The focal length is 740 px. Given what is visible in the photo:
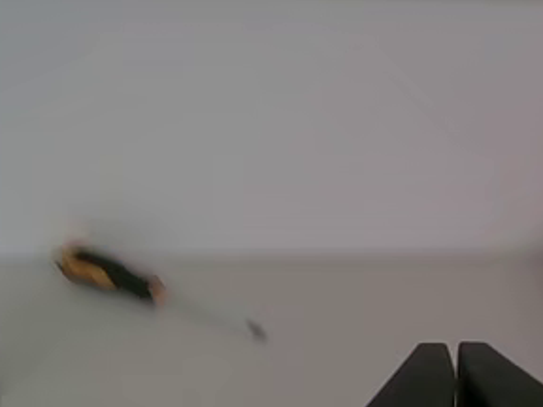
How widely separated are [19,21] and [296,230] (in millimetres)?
244

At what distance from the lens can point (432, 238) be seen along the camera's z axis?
593 millimetres

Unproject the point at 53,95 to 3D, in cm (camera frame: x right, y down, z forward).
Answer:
(-14.5, -7.2, 52.5)

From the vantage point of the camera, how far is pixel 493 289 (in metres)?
0.572

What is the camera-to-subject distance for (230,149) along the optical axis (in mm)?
549

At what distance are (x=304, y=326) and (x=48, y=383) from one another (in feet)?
0.588

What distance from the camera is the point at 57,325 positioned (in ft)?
1.819

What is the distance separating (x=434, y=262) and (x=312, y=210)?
114 millimetres

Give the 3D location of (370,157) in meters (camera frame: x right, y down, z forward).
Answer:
(0.074, -0.034, 0.549)

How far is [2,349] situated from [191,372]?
0.437 feet

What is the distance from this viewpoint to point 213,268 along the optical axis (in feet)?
1.978

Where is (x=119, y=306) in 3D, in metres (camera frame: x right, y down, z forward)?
(-0.112, 0.078, 0.570)

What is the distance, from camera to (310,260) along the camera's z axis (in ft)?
1.993

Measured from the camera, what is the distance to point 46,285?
0.589 m

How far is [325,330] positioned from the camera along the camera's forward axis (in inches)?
21.35

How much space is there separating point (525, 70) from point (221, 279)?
0.913 feet

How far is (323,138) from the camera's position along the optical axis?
0.541m

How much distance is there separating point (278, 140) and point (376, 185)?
0.084 metres
